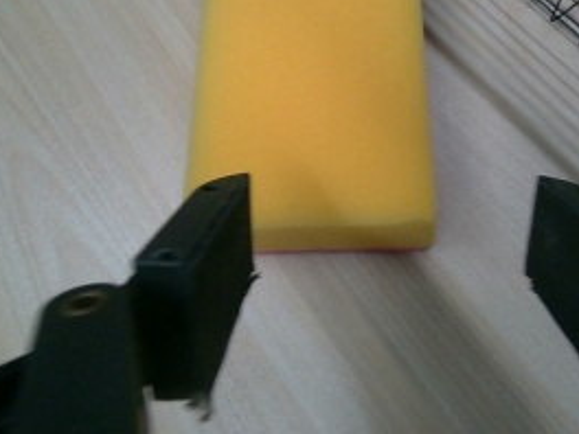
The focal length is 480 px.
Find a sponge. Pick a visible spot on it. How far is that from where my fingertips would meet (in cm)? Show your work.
Where the fingertips would meet: pixel (381, 198), depth ≈ 11.2 cm
Sponge: pixel (314, 73), depth ≈ 13.9 cm
Ahead = object depth - fingertip depth = 13.9 - 11.2 = 2.7 cm
Right of the fingertips ≈ -1.7 cm
Down from the fingertips ≈ -3.5 cm
Distance = √(ahead² + right² + down²) = √(2.7² + (-1.7)² + (-3.5)²) = 4.7 cm
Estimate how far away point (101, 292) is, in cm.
6.5
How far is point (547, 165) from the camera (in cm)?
15.3
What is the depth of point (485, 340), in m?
0.138
